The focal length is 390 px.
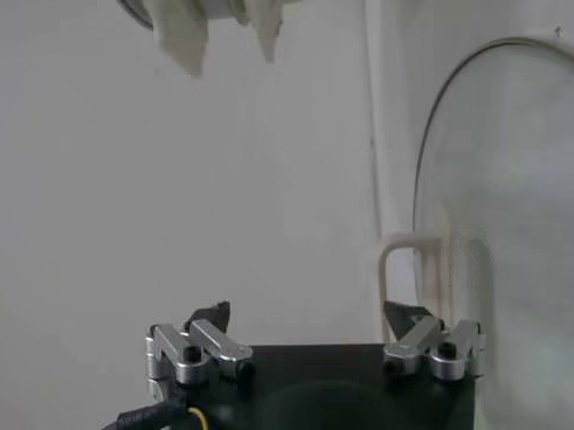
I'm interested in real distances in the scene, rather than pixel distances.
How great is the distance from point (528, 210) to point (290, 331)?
0.455 metres

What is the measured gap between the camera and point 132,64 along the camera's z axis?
0.577 meters

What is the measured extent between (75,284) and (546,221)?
62.9cm

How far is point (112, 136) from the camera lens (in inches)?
23.01

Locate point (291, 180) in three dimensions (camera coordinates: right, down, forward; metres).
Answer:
(0.007, -0.051, 0.579)

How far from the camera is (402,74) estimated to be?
394 millimetres

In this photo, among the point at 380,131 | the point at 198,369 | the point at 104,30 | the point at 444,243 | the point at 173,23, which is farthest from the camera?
the point at 104,30

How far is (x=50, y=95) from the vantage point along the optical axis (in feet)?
1.920

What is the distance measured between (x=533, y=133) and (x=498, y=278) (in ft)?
0.289

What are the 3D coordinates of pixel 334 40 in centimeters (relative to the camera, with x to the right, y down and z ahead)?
(7.0, -25.6, 56.3)

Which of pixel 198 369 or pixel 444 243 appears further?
pixel 444 243

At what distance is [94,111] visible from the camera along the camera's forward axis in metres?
0.583

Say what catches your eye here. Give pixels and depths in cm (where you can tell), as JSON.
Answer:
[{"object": "handle", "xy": [407, 263]}, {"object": "cover", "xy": [543, 235], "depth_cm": 18.3}]

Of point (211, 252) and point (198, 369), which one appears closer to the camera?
point (198, 369)

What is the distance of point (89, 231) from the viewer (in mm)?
594

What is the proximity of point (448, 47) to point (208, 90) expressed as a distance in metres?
0.383

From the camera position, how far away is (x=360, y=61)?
56.1 cm

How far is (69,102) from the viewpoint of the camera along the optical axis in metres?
0.584
